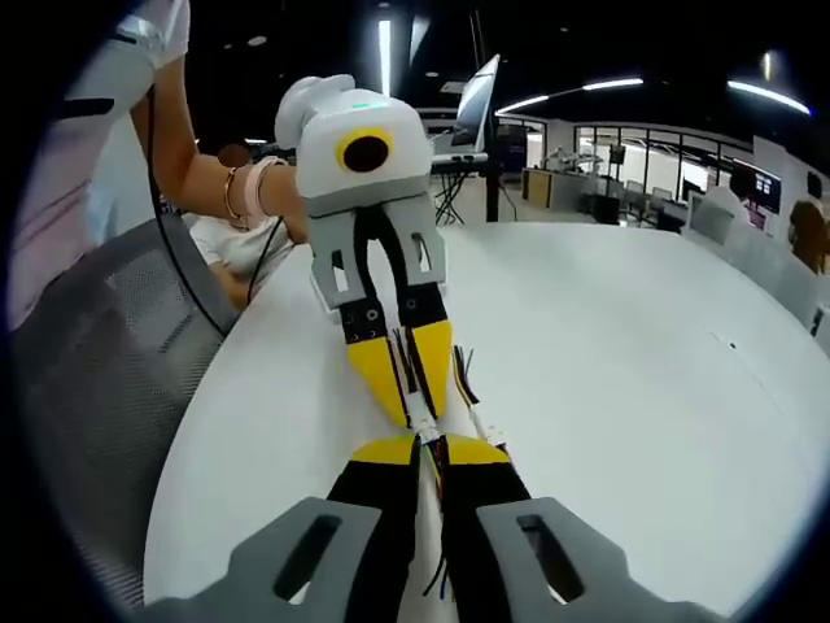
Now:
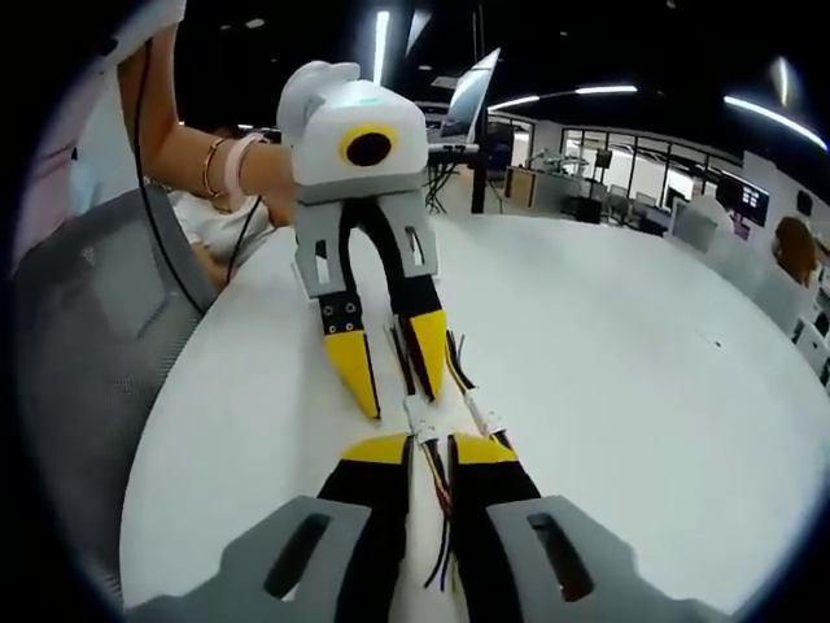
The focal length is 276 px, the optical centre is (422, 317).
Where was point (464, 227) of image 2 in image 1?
[477, 235]
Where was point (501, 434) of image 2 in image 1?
[501, 446]
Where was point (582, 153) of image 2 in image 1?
[596, 150]
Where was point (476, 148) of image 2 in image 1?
[485, 157]
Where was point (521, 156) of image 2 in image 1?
[536, 157]
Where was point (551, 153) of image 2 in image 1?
[565, 152]
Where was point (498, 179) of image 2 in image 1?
[515, 181]
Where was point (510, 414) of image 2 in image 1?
[512, 425]
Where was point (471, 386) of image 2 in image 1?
[475, 401]
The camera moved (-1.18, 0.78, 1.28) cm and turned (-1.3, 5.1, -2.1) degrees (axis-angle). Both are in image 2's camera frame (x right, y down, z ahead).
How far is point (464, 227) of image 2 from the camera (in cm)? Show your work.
In image 1: (477, 235)
Lens distortion: small
Without the rotation = (477, 235) rotated by (1.3, -5.1, 2.1) degrees = (455, 231)
Parallax in x = 455 - 464 = -9 px, too small to triangulate
Depth by eye: about 47.3 cm
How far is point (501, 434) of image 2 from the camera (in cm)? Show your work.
In image 1: (501, 446)
Lens distortion: too large to triangulate
Depth by eye: about 13.5 cm
